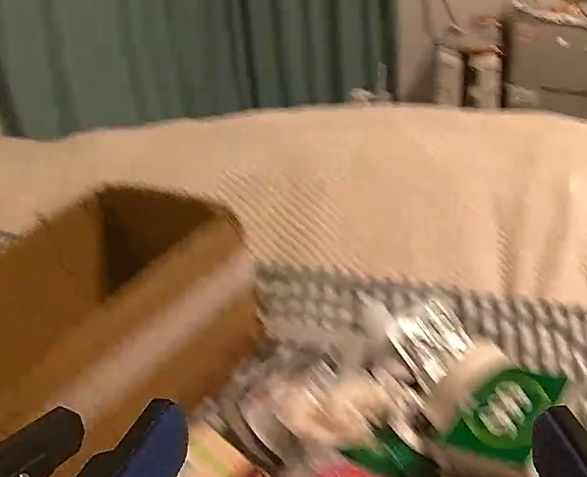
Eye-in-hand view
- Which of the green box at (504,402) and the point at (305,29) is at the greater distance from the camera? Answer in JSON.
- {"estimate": "point at (305,29)"}
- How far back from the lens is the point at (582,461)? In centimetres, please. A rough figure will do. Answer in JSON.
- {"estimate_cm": 7}
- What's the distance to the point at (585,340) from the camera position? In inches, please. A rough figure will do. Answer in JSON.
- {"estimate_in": 15}
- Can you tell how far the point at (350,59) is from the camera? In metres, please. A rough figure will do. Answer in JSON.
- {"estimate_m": 2.32}
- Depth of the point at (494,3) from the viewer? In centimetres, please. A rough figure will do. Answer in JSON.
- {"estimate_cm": 188}
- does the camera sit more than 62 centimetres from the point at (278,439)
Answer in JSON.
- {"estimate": false}
